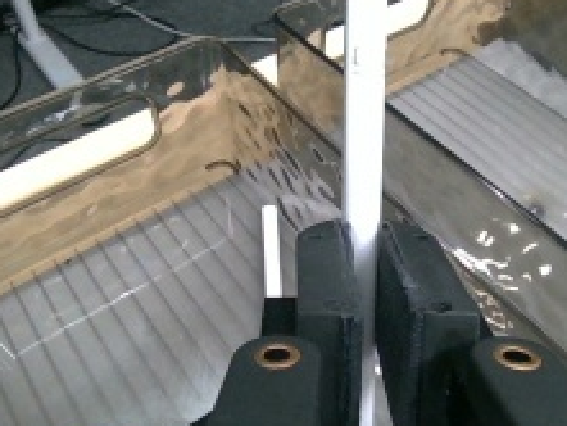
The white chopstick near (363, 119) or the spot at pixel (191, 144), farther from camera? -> the spot at pixel (191, 144)
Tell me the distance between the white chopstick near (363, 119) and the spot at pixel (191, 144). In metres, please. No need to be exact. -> 0.18 m
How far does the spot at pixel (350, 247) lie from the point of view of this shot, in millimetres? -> 97 mm
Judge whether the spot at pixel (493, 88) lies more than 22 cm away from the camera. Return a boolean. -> true
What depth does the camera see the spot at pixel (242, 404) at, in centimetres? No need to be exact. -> 6 cm
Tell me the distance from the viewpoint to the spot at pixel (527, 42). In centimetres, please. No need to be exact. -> 35 cm
